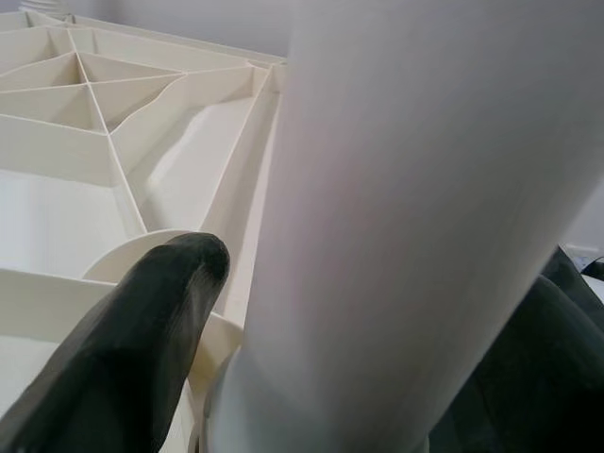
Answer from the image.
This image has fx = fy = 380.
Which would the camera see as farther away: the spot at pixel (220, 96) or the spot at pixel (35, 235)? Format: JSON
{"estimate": "spot at pixel (220, 96)"}
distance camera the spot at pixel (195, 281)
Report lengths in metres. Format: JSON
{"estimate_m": 0.073}
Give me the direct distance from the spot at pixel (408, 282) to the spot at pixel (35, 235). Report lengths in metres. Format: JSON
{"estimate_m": 0.207}
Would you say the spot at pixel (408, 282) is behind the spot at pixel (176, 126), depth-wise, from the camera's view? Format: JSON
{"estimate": false}
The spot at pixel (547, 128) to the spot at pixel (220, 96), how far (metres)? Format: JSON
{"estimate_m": 0.376}
